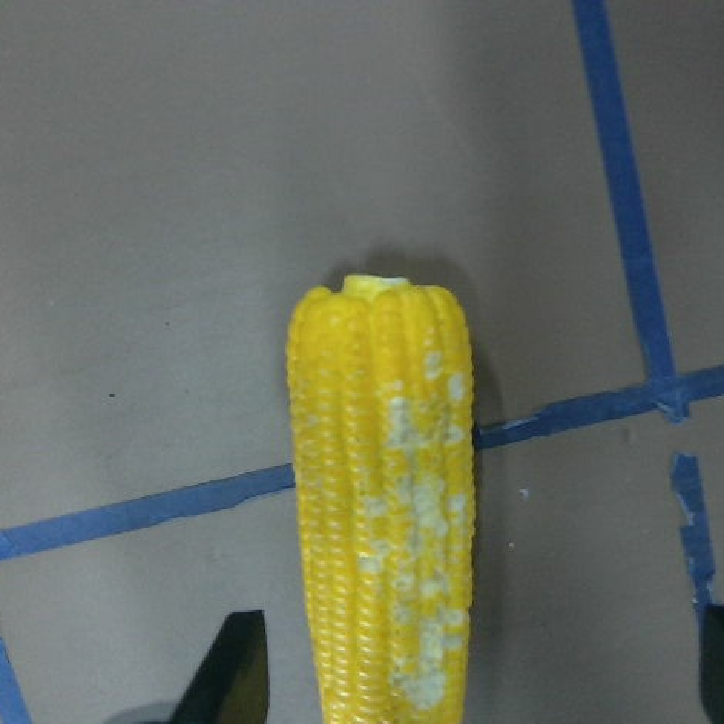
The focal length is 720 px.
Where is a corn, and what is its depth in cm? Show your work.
Location: (379, 371)
Edges: (298, 506), (473, 504)
Apparent span = √((473 − 298)² + (506 − 504)²) = 175 px
Physical span ≈ 5.0 cm
Distance from the camera = focal length × physical span / apparent span = 720 × 5.0 / 175 = 20.6 cm
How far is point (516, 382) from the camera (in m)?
0.231
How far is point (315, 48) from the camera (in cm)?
20.6
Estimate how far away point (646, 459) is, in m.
0.238
